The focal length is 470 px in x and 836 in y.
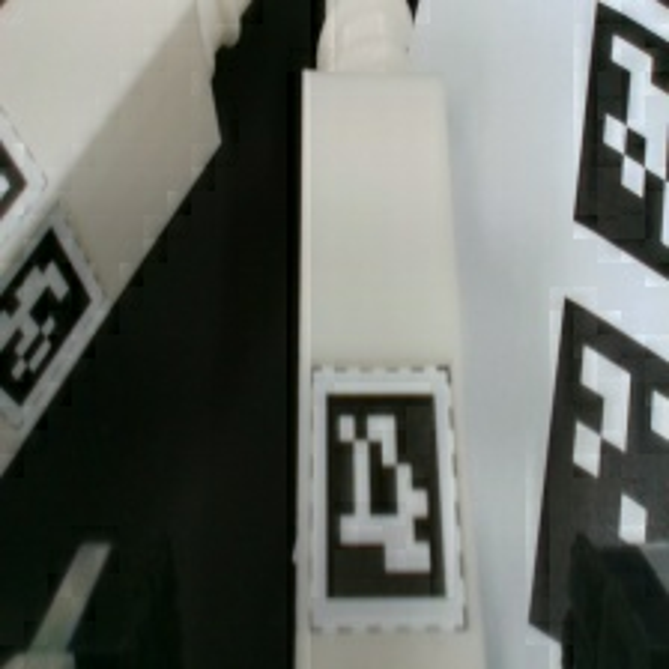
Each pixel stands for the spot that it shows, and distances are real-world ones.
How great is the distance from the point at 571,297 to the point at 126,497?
0.366 feet

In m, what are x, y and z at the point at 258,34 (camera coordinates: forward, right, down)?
(0.138, -0.024, -0.049)

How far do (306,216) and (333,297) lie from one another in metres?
0.01

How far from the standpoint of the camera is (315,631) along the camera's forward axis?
7.4 centimetres

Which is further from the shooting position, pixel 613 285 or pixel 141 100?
pixel 613 285

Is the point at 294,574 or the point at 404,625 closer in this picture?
the point at 404,625

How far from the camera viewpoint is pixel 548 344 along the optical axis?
4.66 inches

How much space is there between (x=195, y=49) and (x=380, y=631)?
8.2 cm

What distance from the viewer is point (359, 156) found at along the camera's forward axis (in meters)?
0.10

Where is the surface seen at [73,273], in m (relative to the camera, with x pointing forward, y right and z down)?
(0.103, -0.058, -0.007)

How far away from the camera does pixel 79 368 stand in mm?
113

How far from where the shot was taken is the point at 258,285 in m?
0.12

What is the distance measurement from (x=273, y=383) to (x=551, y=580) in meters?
0.07

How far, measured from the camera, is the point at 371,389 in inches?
3.32

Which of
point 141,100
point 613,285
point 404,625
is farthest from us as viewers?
point 613,285

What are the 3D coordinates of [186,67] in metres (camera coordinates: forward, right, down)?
(0.108, -0.035, -0.034)

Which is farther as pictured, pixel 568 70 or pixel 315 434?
pixel 568 70

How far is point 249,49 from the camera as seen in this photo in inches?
5.39

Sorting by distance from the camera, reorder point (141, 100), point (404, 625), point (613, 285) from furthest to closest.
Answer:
point (613, 285) > point (141, 100) > point (404, 625)

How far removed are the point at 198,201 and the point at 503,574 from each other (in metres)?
0.09

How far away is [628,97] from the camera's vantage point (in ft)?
0.45

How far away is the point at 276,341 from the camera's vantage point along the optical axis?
116 millimetres
